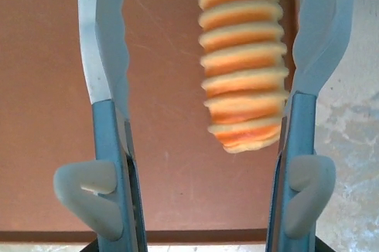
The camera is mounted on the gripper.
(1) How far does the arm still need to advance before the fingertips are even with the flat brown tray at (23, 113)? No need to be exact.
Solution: about 8 inches
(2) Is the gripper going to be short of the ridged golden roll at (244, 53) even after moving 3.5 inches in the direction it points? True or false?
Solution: true
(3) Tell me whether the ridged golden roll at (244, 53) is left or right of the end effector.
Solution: right
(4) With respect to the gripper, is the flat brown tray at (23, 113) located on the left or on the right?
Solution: left
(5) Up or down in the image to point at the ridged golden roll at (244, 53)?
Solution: up
